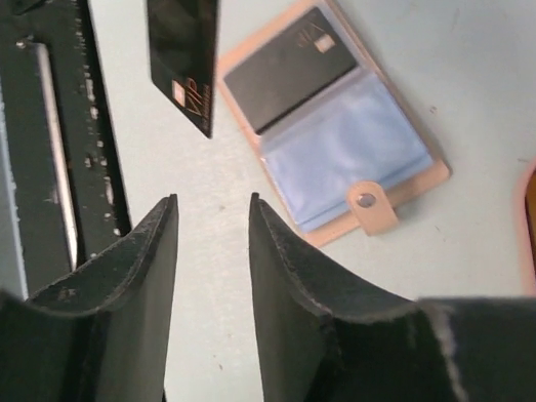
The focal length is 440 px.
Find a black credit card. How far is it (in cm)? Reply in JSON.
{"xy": [304, 58], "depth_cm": 31.0}
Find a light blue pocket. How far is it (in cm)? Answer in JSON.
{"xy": [353, 143], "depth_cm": 29.0}
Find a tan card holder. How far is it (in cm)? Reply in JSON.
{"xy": [371, 202], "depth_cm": 26.3}
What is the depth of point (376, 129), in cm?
28.4
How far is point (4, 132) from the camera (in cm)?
45.7
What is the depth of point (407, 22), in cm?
29.0
